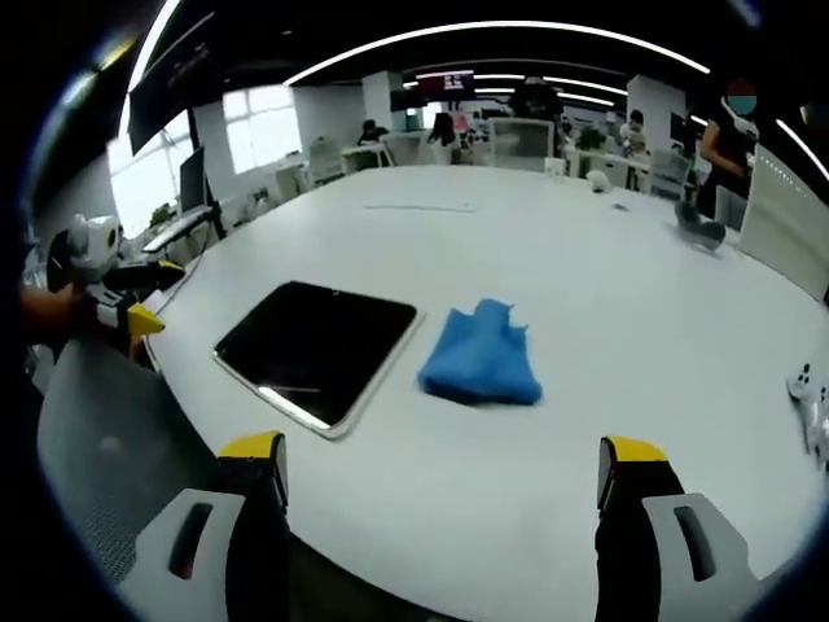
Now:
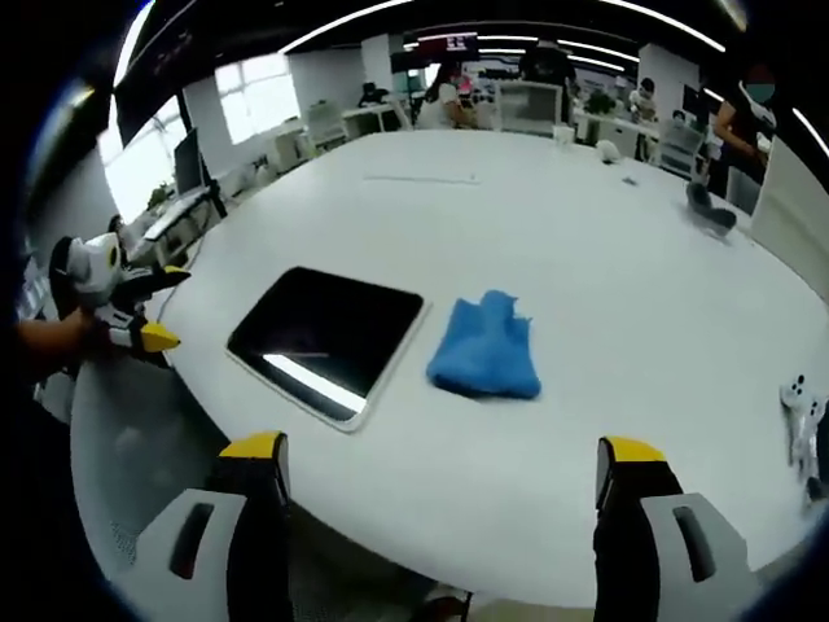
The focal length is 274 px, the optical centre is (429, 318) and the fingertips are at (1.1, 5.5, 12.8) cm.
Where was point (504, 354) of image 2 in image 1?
[501, 358]
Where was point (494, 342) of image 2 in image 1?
[490, 346]
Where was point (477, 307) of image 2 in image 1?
[471, 317]
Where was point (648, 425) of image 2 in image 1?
[654, 428]
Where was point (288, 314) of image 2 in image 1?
[279, 324]
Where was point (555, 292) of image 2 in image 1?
[550, 304]
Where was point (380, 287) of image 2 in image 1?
[373, 298]
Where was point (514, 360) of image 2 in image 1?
[513, 365]
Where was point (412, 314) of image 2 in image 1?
[405, 323]
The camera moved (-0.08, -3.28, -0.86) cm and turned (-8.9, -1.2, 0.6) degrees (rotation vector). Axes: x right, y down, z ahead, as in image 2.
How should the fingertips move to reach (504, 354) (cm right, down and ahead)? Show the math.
Match in image 1: (501, 358)
Lens distortion: small
Without the rotation = (501, 358) rotated by (8.9, 1.2, -0.6) degrees = (507, 314)
Disparity in y = 314 - 354 = -40 px
Pixels from centre = 314 - 318 = -4 px
Depth = (focal length × move down - pixels from centre × move ahead) / disparity = (274 × (-3.28) - (-4) × (-0.86)) / (-40) = (-898.72 - 3.44) / (-40) = -902.16 / (-40) = 22.6 cm
Right of the camera ≈ 6.4 cm
Down from the camera ≈ 3.1 cm
From the fingertips = (right, down, depth) - fingertips = (6.4, 3.1, 22.6) - (1.1, 5.5, 12.8) = (5.3, -2.4, 9.8) cm
Between the fingers? no
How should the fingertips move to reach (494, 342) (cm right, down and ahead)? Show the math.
Match in image 1: (490, 346)
Lens distortion: small
Without the rotation = (490, 346) rotated by (8.9, 1.2, -0.6) degrees = (496, 303)
Disparity in y = 303 - 342 = -39 px
Pixels from centre = 303 - 318 = -15 px
Depth = (focal length × move down - pixels from centre × move ahead) / disparity = (274 × (-3.28) - (-15) × (-0.86)) / (-39) = (-898.72 - 12.9) / (-39) = -911.62 / (-39) = 23.4 cm
Right of the camera ≈ 5.7 cm
Down from the camera ≈ 2.1 cm
From the fingertips = (right, down, depth) - fingertips = (5.7, 2.1, 23.4) - (1.1, 5.5, 12.8) = (4.6, -3.4, 10.6) cm
Between the fingers? no
